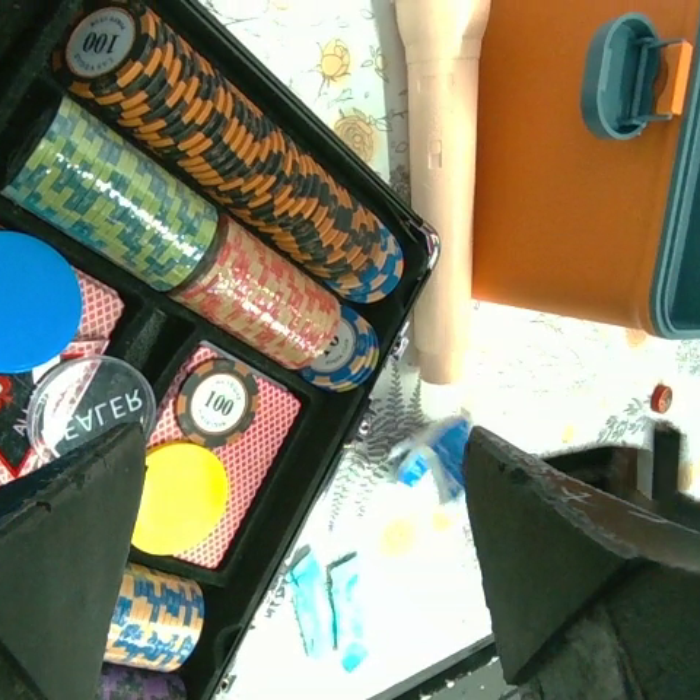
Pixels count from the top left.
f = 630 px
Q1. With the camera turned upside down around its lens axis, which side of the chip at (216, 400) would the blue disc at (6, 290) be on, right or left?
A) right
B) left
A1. A) right

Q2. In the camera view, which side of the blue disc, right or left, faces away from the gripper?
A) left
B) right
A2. A) left

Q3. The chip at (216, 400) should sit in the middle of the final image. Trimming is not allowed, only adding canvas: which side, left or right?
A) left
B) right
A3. A) left

